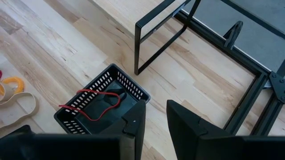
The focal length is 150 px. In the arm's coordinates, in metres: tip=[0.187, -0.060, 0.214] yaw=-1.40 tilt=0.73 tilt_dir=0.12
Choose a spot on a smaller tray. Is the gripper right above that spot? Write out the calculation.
Smaller tray: pixel (103, 104)
Where the gripper would land: (142, 126)
Offset right in the picture: about -0.091 m
Offset up in the picture: about 0.046 m
Picture right, in the arm's axes = (cos(yaw), sin(yaw)) = (cos(-1.40), sin(-1.40)) = (0.170, -0.985)
Picture up, in the arm's axes = (-sin(yaw), cos(yaw)) = (0.985, 0.170)
Move = offset right * picture right + offset up * picture up = -0.091 * (0.170, -0.985) + 0.046 * (0.985, 0.170) = (0.030, 0.097) m
Target = tip + move = (0.187, -0.060) + (0.030, 0.097) = (0.217, 0.037) m
Length of the move = sqrt(0.030^2 + 0.097^2) = 0.102 m
Lined up (within 0.02 m)? 0.102 >= 0.02, so no
